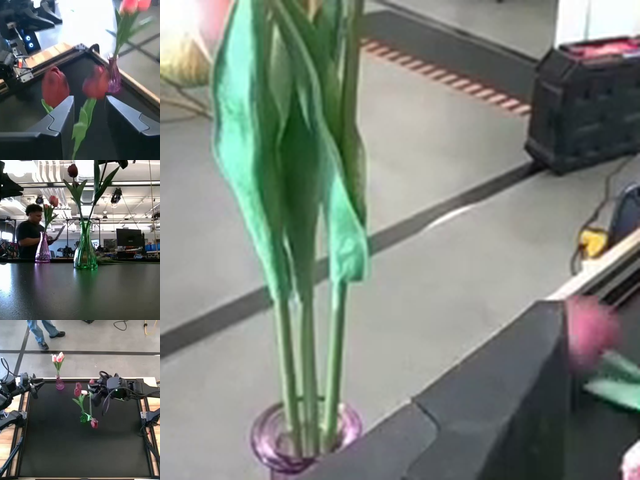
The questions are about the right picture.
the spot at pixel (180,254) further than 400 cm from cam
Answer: No.
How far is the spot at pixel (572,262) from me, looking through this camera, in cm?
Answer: 216 cm.
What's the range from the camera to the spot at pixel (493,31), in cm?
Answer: 385 cm.
